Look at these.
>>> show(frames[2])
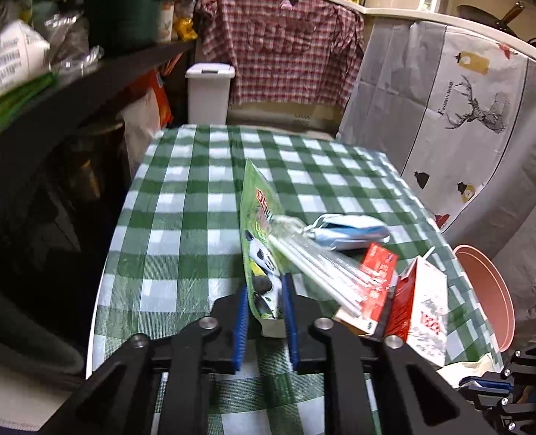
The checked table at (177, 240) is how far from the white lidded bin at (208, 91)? 31.2 in.
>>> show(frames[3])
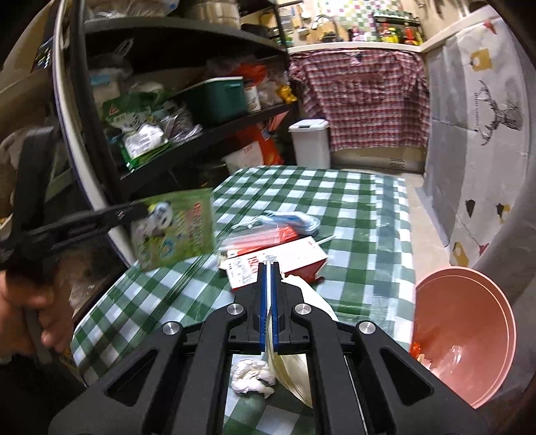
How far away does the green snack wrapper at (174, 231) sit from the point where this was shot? 9.6 in.
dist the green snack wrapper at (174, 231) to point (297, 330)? 8.6 in.
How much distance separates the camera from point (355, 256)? 10.9 in.
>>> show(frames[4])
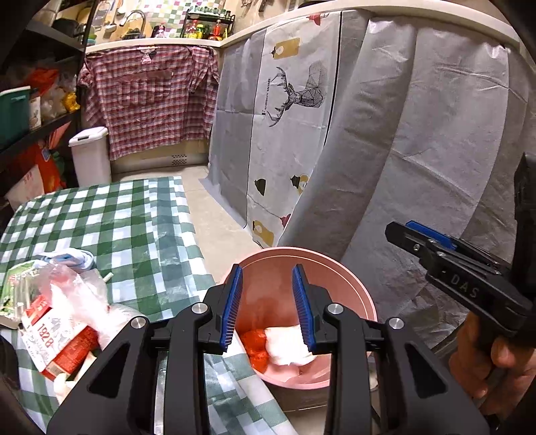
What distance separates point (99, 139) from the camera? 26.4 in.
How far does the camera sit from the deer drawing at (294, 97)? 18.3 in.
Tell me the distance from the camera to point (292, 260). 14.9 in.
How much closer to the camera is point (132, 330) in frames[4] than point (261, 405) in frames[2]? 2.8 in.
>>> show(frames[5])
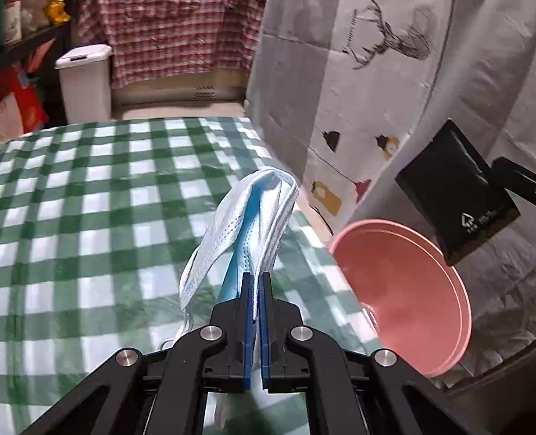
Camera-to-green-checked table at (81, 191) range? 10.6 in.
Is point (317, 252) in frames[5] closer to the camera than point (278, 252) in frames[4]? Yes.
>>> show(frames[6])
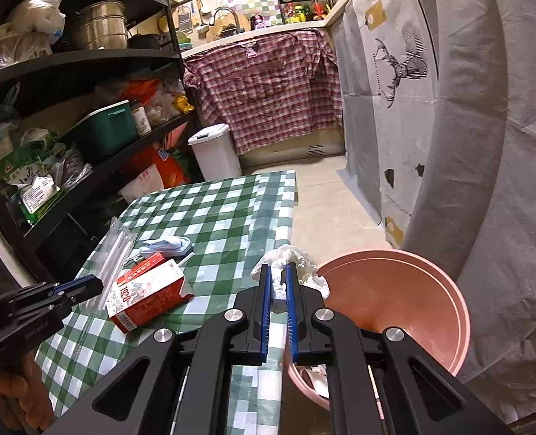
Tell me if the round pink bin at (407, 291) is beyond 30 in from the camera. No.
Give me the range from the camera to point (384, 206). 26.3 in.
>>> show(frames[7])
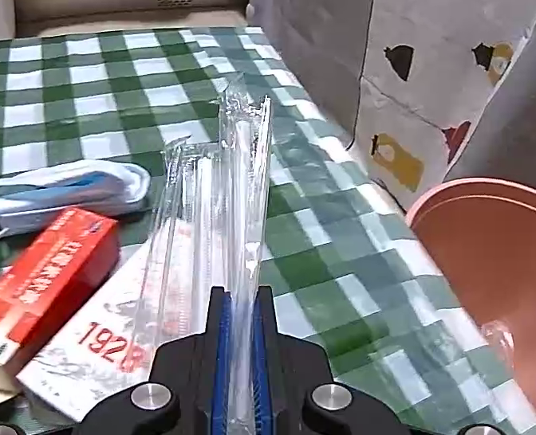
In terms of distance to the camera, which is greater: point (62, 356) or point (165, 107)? Point (165, 107).
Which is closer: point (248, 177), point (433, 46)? Point (248, 177).
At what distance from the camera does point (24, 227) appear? 10.2 in.
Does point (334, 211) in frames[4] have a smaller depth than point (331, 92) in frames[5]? Yes.
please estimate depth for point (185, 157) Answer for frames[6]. 46.7 in.
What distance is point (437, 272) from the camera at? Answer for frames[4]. 3.4 in.
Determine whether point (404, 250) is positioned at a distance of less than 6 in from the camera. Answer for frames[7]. No.
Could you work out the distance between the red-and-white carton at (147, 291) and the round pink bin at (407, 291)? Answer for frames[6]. 15.1 in.
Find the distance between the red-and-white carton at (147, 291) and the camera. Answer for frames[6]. 9.7 in.
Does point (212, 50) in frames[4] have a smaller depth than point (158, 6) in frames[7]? Yes.
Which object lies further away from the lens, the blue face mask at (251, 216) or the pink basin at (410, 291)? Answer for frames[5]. The pink basin.
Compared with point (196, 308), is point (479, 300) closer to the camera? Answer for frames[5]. No.
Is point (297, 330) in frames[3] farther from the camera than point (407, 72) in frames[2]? No.
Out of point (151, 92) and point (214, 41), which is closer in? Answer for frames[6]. Point (151, 92).
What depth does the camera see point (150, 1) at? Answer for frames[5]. 28.5 in.
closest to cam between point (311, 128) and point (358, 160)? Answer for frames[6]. Point (358, 160).
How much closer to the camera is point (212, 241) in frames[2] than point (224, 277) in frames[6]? 3.3 in.
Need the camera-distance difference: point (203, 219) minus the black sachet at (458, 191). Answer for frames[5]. 4.9 in.
